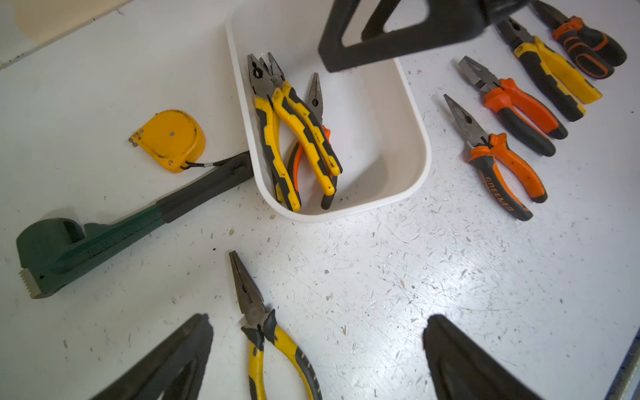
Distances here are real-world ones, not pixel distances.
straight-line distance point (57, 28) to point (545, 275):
66.4 cm
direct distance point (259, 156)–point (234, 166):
5.3 cm
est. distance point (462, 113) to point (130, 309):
41.4 cm
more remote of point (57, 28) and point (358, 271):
Point (57, 28)
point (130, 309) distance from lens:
21.5 cm
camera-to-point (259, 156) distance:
20.6 cm
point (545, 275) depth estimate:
25.4 cm
